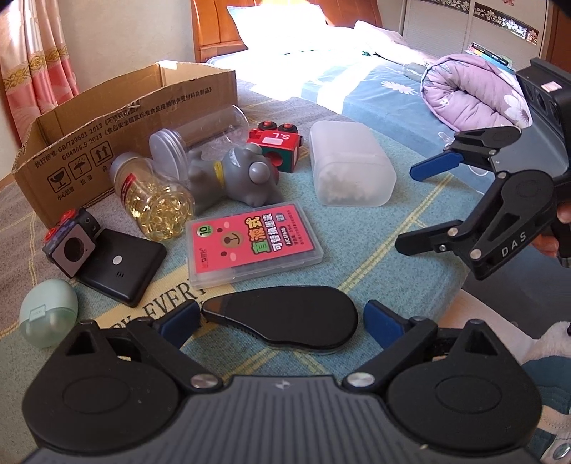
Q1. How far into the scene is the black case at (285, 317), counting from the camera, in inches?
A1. 5.4

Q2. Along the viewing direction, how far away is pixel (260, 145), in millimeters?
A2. 231

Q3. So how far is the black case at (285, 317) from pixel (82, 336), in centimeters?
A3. 9.9

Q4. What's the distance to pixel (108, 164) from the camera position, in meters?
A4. 0.206

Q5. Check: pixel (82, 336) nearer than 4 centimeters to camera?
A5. no

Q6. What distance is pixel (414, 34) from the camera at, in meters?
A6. 2.062

